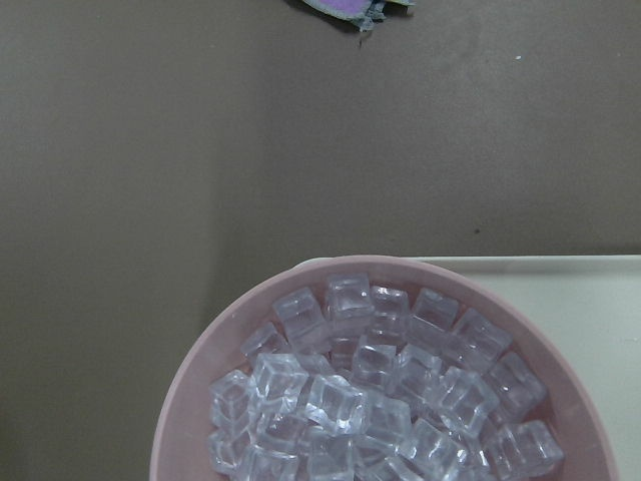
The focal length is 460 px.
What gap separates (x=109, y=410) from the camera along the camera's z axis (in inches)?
13.12

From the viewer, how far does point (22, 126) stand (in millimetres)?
386

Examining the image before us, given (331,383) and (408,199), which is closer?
(331,383)

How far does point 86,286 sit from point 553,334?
12.97 inches

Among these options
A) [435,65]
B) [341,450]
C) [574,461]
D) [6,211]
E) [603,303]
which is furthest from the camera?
[6,211]

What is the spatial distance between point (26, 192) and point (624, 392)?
1.476ft

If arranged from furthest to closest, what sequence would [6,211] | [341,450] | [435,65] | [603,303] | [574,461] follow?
1. [6,211]
2. [435,65]
3. [603,303]
4. [341,450]
5. [574,461]

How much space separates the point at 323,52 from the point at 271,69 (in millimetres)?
41

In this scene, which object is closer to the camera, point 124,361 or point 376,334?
point 376,334

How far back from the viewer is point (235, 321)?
0.770 ft

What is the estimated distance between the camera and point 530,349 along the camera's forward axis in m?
0.209

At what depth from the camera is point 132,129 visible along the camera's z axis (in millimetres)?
366

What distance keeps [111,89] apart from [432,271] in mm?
307

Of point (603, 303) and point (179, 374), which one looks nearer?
point (179, 374)

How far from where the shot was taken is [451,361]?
0.235 m

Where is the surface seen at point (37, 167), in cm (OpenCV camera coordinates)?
(-23.2, -5.8, 37.7)

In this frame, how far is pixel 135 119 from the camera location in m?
0.367

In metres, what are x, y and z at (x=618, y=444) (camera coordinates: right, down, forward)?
(0.173, 0.120, 0.268)

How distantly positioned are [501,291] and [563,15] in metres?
0.195

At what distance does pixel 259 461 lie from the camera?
0.245m

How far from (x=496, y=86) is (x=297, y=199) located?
0.517 ft

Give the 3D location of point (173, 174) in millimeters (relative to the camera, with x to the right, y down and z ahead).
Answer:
(-113, -49, 353)

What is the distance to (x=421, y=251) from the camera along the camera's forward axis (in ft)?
1.020
